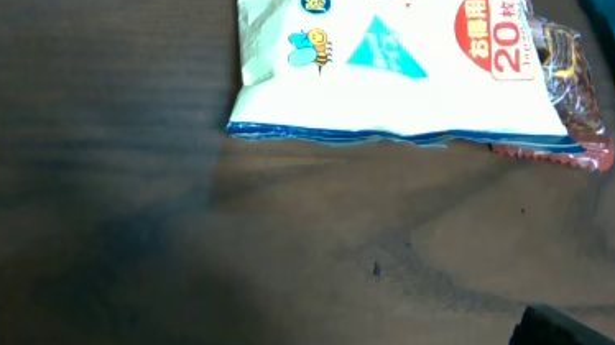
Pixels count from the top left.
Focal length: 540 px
What is the distance between the camera and the spot at pixel (184, 12) in mm? -> 207
Can you tell how far the spot at pixel (74, 112) is from the camera in mm? -> 176
Checking: how far is the spot at pixel (186, 248) from my camera right now in mm? -> 175
What is the depth value of the spot at pixel (306, 173) in mm? -> 202
What distance separates the spot at pixel (249, 293) from the camera in mm? -> 178
